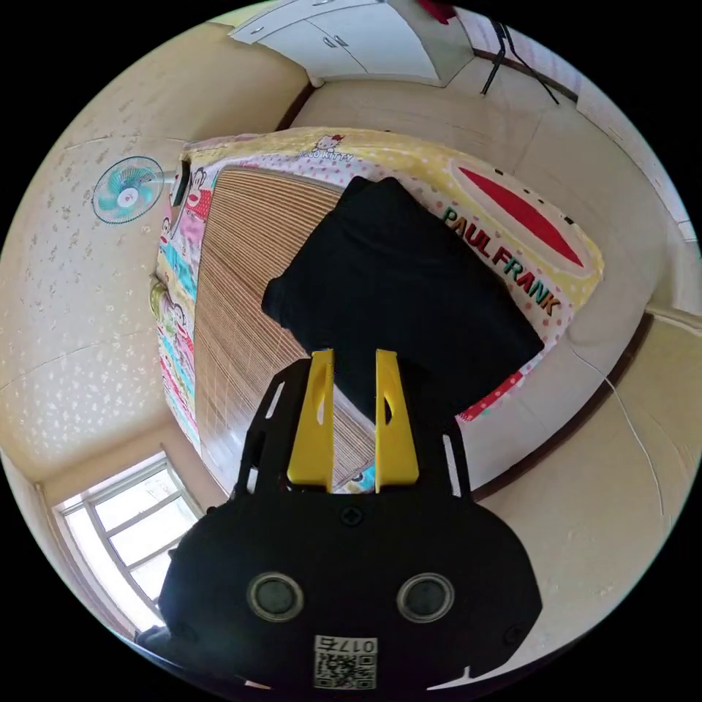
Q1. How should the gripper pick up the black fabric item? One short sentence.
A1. Pinch it gently by an edge and lift slowly so it doesn't bunch up or drag the mat.

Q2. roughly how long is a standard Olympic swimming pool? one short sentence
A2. An Olympic swimming pool is 50 meters long.

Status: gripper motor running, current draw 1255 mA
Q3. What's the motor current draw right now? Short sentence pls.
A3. The gripper motor is drawing 1255 mA.

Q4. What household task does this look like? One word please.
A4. Folding

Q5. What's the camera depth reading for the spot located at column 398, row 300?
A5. Approximately 24.1 centimetres

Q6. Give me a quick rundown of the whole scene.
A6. A gripper with yellow fingers is held over a bed with a striped mat and a colorful cartoon-print sheet, with a black garment lying on top. Around the bed are patterned walls, a teal fan, a bright window and a white cabinet on a pale floor.

